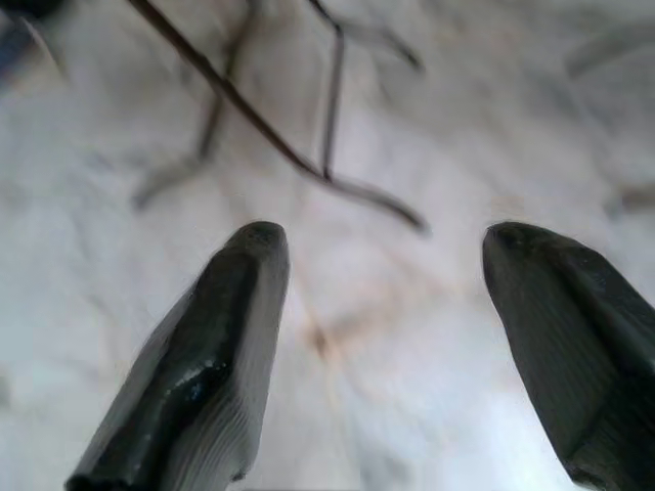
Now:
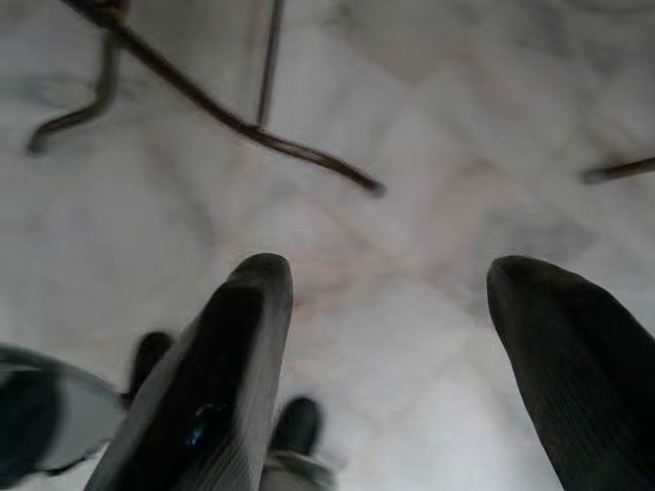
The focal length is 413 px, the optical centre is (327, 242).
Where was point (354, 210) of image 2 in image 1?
[401, 242]
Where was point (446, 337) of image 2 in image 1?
[492, 348]
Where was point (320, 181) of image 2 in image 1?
[370, 220]
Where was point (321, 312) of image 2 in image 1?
[376, 328]
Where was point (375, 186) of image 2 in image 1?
[420, 224]
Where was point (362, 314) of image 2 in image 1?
[413, 329]
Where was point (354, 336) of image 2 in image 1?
[407, 348]
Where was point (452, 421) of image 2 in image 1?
[506, 427]
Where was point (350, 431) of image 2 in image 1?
[408, 435]
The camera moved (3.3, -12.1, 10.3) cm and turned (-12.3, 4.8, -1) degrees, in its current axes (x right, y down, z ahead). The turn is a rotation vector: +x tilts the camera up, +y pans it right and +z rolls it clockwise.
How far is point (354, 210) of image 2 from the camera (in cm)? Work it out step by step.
Match in image 1: (401, 242)
Lens distortion: small
With the camera's turn undone = (401, 242) rotated by (12.3, -4.8, 1) degrees = (368, 153)
Disparity in y = 153 − 210 = -57 px
Pixels from centre = 153 − 242 = -89 px
Depth = (focal length × move down − pixels from centre × move ahead) ÷ disparity = (413 × (-12.1) − (-89) × 10.3) ÷ (-57) = (-4997.3 − (-916.7)) ÷ (-57) = -4080.6 ÷ (-57) = 71.6 cm
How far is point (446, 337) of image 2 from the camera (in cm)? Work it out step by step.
Match in image 1: (492, 348)
Lens distortion: small
With the camera's turn undone = (492, 348) rotated by (12.3, -4.8, 1) degrees = (448, 258)
Disparity in y = 258 − 337 = -79 px
Pixels from centre = 258 − 242 = 16 px
Depth = (focal length × move down − pixels from centre × move ahead) ÷ disparity = (413 × (-12.1) − 16 × 10.3) ÷ (-79) = (-4997.3 − 164.8) ÷ (-79) = -5162.1 ÷ (-79) = 65.3 cm
